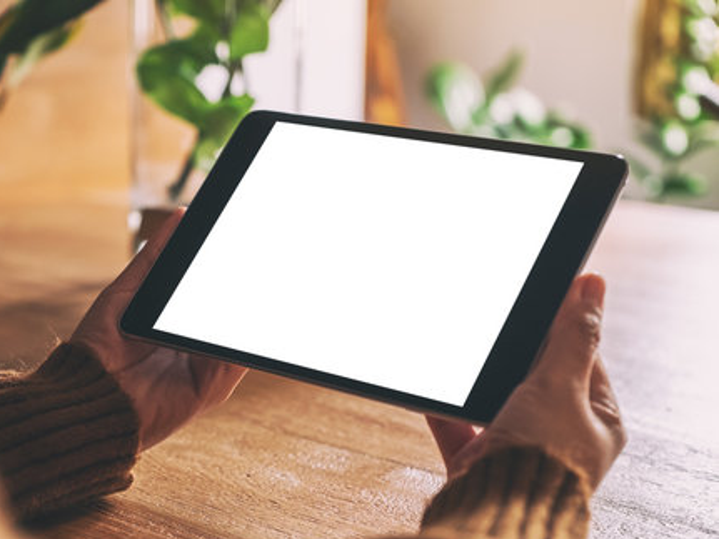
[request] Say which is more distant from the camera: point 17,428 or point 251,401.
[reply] Point 251,401
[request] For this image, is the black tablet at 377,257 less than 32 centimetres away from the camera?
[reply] No
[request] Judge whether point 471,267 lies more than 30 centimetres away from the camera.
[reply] Yes
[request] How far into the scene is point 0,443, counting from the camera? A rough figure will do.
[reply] ~63 centimetres
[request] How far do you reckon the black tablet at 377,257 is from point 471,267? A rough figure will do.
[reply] ~4 centimetres
